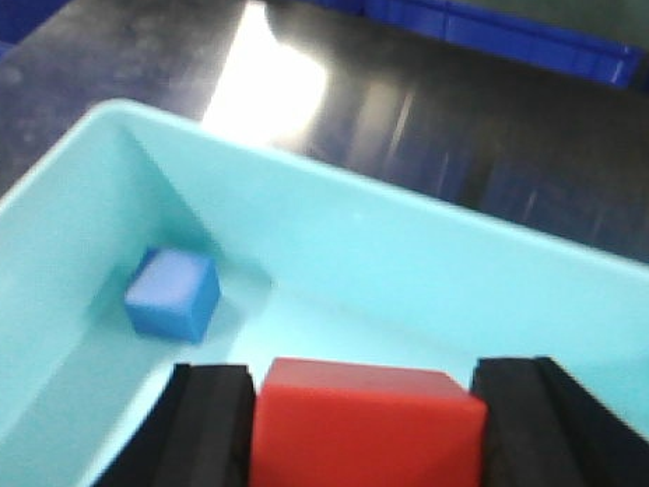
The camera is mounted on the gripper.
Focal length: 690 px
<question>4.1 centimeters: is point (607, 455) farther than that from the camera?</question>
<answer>yes</answer>
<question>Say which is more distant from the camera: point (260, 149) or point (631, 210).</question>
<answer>point (631, 210)</answer>
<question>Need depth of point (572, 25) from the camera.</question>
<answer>44.4 centimeters</answer>
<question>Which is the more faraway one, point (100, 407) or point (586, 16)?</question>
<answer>point (586, 16)</answer>
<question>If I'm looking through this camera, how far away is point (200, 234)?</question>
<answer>38.3 centimeters</answer>
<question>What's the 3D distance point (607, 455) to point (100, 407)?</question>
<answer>30.4 centimeters</answer>
